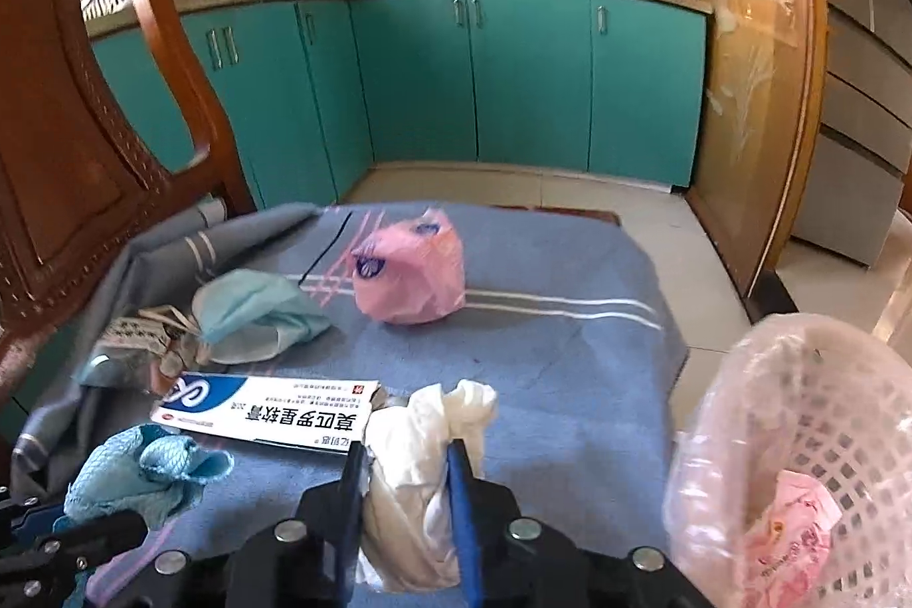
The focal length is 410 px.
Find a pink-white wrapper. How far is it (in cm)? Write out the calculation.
Position in the image: (409, 276)
Endpoints: (353, 278), (462, 259)
Size in the image = sqrt((462 - 353)**2 + (278 - 259)**2) = 111 px
True size ~ 6.4 cm
Depth = focal length * true size / size in the image = 410 * 6.4 / 111 = 23.6 cm
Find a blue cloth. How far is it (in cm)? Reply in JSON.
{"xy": [250, 315], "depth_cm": 23.0}
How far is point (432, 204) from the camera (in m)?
0.357
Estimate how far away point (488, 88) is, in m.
1.220
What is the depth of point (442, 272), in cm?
21.8
